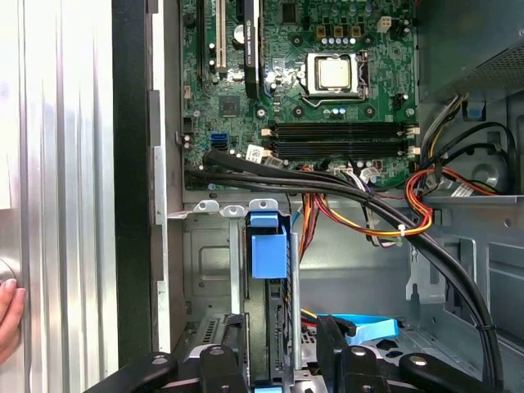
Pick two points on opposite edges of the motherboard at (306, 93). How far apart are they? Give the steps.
Real size ≈ 24.2 cm
Opposite edges: (183, 93), (414, 93)
Apparent size = 414 - 183 = 231 px
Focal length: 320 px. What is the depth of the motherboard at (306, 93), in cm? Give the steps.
Distance = focal length * real size / apparent size = 320 * 24.2 / 231 = 33.5 cm
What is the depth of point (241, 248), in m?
0.20
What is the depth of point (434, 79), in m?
0.32
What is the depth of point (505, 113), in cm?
35.3
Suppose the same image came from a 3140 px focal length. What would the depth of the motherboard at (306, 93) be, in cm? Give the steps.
Distance = focal length * real size / apparent size = 3140 * 24.2 / 231 = 329.0 cm
